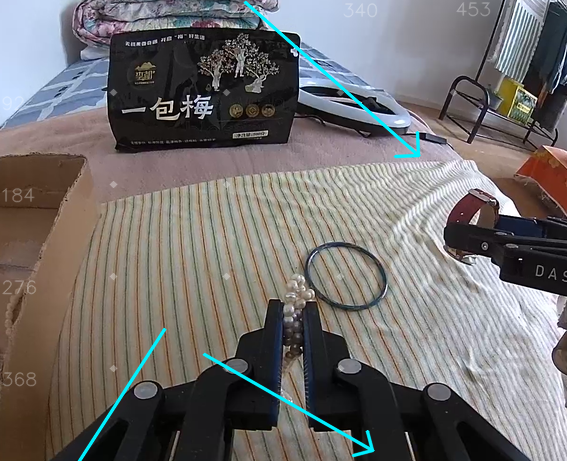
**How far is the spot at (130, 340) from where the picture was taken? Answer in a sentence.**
In this image, the depth of the spot at (130, 340) is roughly 16.6 cm.

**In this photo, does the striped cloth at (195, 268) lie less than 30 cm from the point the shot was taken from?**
Yep.

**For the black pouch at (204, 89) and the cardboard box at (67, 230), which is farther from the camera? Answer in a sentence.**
Of the pair the black pouch at (204, 89) and the cardboard box at (67, 230), the one farther out is the black pouch.

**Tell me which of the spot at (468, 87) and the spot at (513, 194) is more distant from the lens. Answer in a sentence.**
Of the spot at (468, 87) and the spot at (513, 194), the camera is farther from the spot at (468, 87).

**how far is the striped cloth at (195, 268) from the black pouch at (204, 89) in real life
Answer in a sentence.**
Taking depth into account, the black pouch at (204, 89) and the striped cloth at (195, 268) are 21.9 cm apart.

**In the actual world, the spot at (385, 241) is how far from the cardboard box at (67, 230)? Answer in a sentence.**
A straight line from the spot at (385, 241) to the cardboard box at (67, 230) would be 27.3 cm long.

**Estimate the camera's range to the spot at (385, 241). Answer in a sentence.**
Measured from the camera, the spot at (385, 241) is 26.9 cm away.

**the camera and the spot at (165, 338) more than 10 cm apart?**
Yep.

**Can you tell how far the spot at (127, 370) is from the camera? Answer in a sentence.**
Looking through the camera, the spot at (127, 370) is about 15.2 cm away.

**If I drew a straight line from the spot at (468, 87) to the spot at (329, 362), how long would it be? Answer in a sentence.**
The spot at (468, 87) and the spot at (329, 362) sit about 222.9 cm from each other.

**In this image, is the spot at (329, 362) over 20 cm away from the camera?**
Nope.

